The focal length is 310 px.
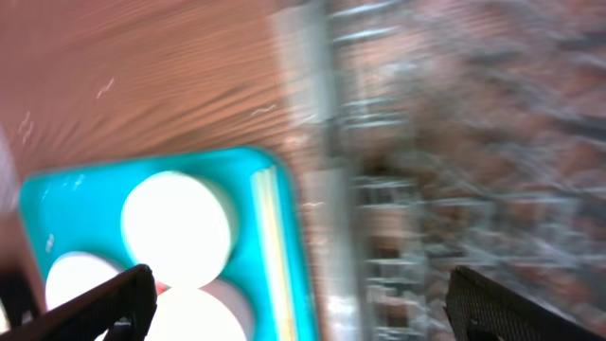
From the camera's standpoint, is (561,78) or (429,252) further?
(429,252)

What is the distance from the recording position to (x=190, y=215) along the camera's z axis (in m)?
0.295

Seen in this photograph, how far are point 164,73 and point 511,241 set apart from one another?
370 mm

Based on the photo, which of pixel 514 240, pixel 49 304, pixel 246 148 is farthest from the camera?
pixel 49 304

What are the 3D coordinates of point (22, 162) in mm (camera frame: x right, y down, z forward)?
(-398, -10, 435)

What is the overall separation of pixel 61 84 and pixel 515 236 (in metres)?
0.522

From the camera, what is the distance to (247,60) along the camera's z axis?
0.978ft

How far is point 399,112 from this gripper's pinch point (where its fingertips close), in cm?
20.3

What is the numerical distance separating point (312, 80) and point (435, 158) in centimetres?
12.7

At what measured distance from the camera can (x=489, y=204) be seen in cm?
25.2

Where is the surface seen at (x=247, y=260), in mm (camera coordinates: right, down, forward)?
(-59, 102, 342)

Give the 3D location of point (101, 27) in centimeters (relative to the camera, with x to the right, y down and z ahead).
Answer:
(-22.5, -16.0, 34.5)

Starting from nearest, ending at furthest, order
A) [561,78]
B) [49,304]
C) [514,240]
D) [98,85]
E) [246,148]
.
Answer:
[561,78] → [514,240] → [246,148] → [98,85] → [49,304]

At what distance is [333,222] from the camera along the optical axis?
0.302 m

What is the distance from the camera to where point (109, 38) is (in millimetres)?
344

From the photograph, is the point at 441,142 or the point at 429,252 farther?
the point at 429,252

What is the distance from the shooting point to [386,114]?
263 mm

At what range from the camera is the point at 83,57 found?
1.189ft

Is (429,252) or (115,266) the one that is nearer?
(429,252)

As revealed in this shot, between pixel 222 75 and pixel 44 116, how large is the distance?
0.280m

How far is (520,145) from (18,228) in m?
0.658

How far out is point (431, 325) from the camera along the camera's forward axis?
11.33 inches

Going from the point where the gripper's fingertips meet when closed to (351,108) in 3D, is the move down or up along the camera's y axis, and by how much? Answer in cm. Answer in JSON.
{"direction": "up", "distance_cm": 8.9}

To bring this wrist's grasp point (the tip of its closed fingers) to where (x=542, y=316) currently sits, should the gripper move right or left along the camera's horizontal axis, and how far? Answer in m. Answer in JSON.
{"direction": "right", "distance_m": 0.050}

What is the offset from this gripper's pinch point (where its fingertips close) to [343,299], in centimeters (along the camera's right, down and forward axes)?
(4.4, 9.9, 22.0)

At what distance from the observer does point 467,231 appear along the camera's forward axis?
263 mm

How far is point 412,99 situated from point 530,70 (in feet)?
0.277
